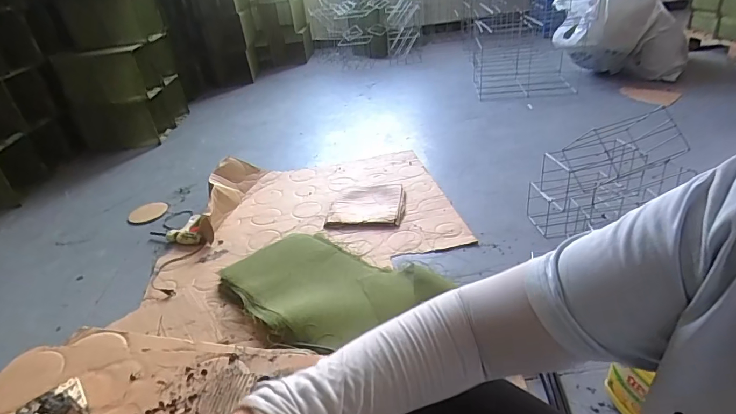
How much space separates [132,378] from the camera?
651 millimetres

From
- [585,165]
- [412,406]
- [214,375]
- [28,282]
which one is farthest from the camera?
[28,282]

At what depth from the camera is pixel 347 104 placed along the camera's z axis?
9.021 feet

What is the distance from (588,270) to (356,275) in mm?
957

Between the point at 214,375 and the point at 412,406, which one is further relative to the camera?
the point at 214,375

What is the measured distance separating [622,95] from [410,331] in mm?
2463

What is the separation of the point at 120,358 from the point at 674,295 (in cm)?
75.8

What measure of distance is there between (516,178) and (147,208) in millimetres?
1588

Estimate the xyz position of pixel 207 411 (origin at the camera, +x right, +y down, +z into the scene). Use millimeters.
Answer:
(-227, 289, 595)

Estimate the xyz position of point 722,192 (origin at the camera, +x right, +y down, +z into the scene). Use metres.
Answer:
(0.202, -0.008, 0.240)

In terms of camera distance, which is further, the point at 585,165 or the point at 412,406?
the point at 585,165

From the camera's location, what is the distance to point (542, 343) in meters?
0.343

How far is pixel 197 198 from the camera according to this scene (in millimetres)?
1831

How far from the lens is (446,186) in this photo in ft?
5.705

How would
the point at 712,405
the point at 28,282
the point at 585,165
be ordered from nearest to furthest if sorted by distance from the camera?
the point at 712,405 < the point at 585,165 < the point at 28,282

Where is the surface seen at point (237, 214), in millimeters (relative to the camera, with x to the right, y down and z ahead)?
(-529, 32, 1707)

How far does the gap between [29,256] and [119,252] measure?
0.381m

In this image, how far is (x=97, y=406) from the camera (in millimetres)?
618

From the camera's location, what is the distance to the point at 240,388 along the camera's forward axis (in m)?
0.622

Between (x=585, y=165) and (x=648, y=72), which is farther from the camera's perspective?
(x=648, y=72)

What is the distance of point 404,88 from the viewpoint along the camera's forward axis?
270.7 cm

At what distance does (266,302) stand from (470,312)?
914 mm

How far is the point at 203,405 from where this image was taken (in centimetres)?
60.4
